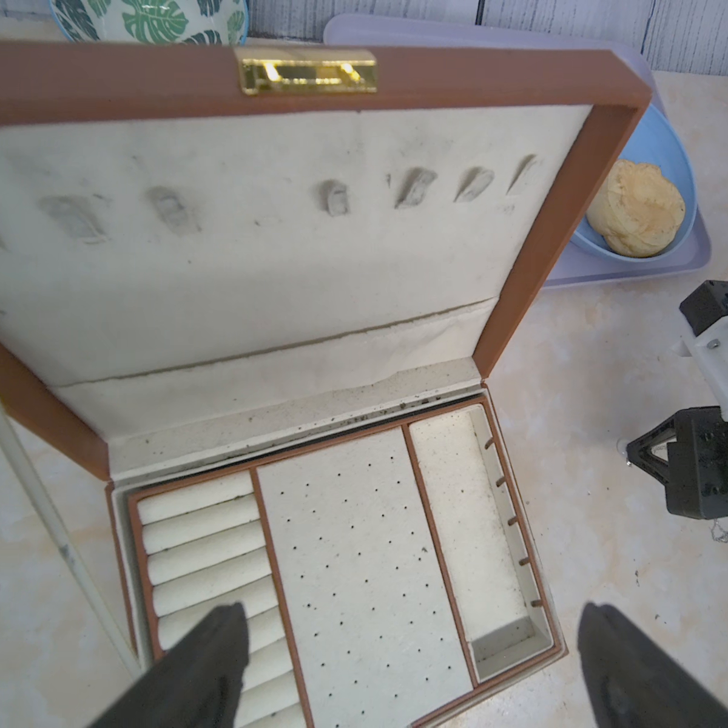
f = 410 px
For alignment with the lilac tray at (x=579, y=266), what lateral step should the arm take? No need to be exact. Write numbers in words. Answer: right one hundred seventy-one millimetres
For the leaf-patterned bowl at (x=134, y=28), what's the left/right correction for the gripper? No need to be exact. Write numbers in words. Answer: left two hundred two millimetres
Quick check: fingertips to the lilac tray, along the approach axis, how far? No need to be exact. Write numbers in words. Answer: three hundred thirty-four millimetres
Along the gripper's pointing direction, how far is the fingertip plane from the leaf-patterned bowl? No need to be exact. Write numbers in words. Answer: three hundred twenty-nine millimetres
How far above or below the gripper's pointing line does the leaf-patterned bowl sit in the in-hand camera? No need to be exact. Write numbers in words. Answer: up one hundred seventy-five millimetres
